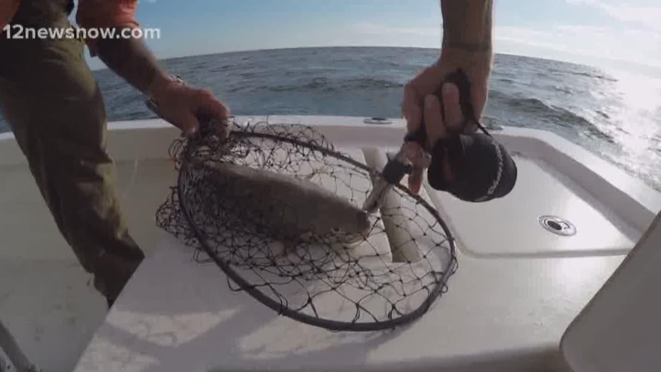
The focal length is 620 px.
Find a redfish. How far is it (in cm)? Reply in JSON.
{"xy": [291, 205], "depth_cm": 111.7}
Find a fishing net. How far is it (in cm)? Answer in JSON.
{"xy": [313, 257], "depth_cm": 106.5}
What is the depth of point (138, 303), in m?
0.936
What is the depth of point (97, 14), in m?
1.385
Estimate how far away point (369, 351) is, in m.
0.872
